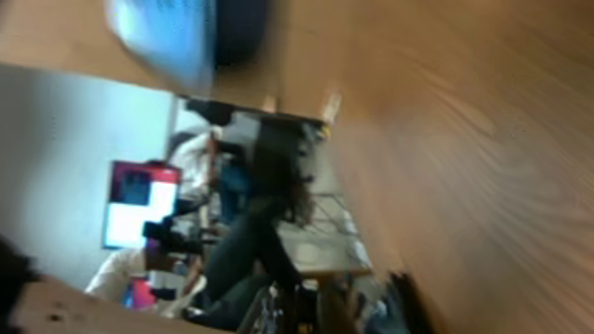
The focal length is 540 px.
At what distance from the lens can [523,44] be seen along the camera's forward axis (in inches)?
17.09

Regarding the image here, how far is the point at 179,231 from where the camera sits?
94.66 inches

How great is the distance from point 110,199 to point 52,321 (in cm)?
241.8

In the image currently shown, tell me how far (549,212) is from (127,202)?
2491mm

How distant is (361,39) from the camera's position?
0.829m

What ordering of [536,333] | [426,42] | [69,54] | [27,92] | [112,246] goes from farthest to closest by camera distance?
[27,92], [112,246], [69,54], [426,42], [536,333]

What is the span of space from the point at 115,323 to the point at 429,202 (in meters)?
0.327

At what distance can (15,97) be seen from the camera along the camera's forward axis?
138.59 inches

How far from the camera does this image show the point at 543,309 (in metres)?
0.386

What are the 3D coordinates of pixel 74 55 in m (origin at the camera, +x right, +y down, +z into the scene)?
(-0.331, -0.166, 0.802)

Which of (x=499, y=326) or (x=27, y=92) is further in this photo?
(x=27, y=92)

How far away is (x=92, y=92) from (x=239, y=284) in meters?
2.169

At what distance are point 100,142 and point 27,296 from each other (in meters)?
3.486

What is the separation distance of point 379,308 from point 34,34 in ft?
2.035

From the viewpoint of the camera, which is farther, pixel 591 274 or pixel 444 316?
pixel 444 316

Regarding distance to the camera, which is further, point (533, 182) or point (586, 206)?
point (533, 182)

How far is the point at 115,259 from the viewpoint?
7.268 ft

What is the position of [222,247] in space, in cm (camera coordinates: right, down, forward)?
(-27.0, 29.3, 203.6)

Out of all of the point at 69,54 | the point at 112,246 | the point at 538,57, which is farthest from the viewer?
the point at 112,246

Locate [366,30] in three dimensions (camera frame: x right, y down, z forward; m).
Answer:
(0.107, -0.210, 0.815)

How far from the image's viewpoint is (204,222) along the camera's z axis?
2.519 metres

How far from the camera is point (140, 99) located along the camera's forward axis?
3621 mm

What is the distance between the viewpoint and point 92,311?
0.366 m
